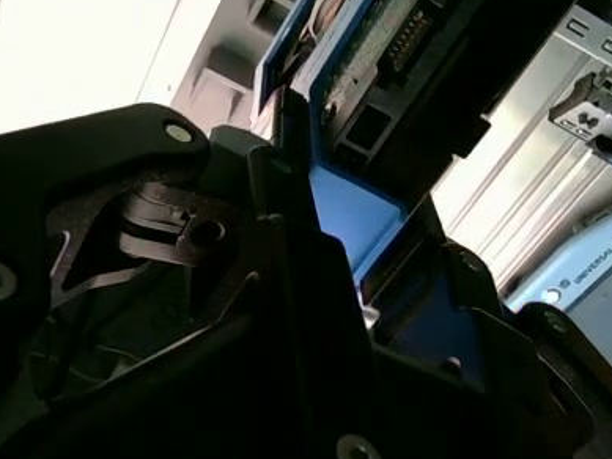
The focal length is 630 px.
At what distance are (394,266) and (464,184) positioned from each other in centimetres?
42.3

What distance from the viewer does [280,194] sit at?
0.367 ft

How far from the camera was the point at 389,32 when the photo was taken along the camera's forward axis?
0.133 metres

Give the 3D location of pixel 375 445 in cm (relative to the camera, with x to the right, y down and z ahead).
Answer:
(0.8, 2.4, 7.1)

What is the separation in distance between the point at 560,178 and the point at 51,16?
43.4 cm

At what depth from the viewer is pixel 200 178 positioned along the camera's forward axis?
114mm

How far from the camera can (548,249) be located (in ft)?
1.918

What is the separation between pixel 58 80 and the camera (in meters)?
0.478

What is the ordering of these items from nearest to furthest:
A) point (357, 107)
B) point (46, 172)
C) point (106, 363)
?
1. point (46, 172)
2. point (357, 107)
3. point (106, 363)

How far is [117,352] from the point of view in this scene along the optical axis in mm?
1671

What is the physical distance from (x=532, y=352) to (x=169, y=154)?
68 millimetres

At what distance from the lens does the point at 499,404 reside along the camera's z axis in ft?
0.290

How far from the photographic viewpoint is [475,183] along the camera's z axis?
21.34 inches

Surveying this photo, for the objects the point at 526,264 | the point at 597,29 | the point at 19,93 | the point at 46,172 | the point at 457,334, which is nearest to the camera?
the point at 46,172

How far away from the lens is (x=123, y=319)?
1.595 m

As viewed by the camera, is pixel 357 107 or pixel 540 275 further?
pixel 540 275

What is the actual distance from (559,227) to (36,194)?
557mm

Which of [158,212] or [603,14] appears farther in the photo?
[603,14]

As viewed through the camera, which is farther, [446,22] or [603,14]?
[603,14]

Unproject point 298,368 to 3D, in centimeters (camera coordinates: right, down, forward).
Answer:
(-0.1, 1.6, 7.5)

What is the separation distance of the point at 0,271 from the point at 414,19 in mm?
94

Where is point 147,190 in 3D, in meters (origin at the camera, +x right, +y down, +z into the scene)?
(-0.027, -0.007, 0.105)

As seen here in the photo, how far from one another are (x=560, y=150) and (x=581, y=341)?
444mm
